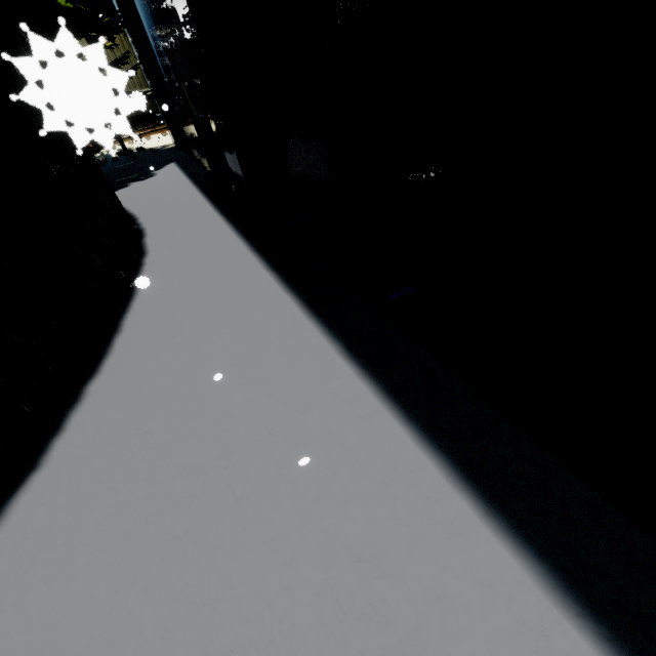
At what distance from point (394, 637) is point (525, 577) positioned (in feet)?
2.17

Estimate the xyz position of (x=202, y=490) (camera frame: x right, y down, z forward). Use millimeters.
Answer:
(-802, 1038, 2096)

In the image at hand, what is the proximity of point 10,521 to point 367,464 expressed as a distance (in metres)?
2.38

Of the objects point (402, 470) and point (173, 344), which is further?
point (173, 344)

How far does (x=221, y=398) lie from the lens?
2666mm

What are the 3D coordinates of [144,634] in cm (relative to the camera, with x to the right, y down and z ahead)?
(-90, 149, 160)

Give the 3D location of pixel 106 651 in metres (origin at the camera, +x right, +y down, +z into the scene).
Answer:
(-1.07, 1.56, 1.58)

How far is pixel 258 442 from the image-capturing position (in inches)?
90.6

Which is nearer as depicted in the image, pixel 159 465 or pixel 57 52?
pixel 159 465

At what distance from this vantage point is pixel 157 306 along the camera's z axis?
3902 mm

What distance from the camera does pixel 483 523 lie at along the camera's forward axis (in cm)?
171

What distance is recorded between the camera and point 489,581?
5.03 feet

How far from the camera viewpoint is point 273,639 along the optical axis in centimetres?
151

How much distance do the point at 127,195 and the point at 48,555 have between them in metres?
8.66

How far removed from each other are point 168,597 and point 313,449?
41.4 inches

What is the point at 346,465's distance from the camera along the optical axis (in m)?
2.06

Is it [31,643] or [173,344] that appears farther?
[173,344]

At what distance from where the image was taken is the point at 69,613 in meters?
1.71

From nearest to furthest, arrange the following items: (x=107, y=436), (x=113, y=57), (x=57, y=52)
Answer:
(x=107, y=436)
(x=57, y=52)
(x=113, y=57)

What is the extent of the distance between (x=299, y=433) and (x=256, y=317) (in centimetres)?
150

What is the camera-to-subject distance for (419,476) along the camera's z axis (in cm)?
195

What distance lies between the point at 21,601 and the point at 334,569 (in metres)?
1.75

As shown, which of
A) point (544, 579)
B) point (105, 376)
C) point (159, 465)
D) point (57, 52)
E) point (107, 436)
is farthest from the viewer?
point (57, 52)
